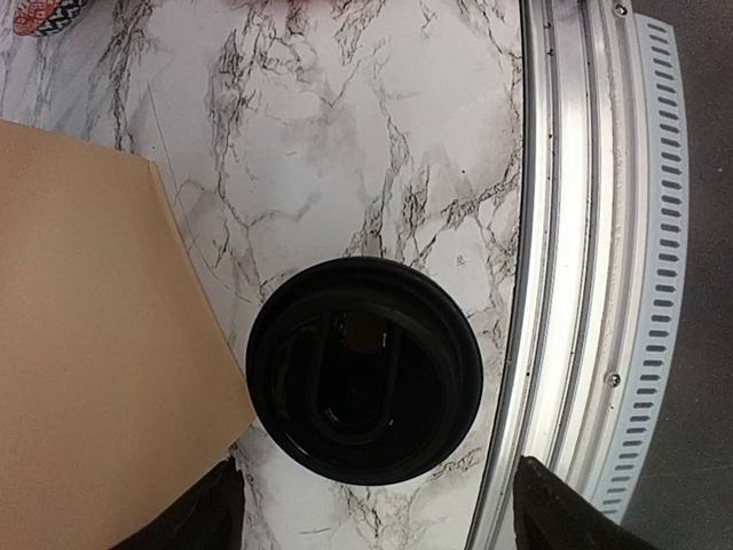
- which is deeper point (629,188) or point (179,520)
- Point (629,188).
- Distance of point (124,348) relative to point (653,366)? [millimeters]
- 333 millimeters.
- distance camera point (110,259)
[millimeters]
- 178 millimeters.
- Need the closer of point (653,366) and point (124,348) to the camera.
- Point (124,348).
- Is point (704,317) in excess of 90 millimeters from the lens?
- Yes.
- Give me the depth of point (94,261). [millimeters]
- 166 millimeters.
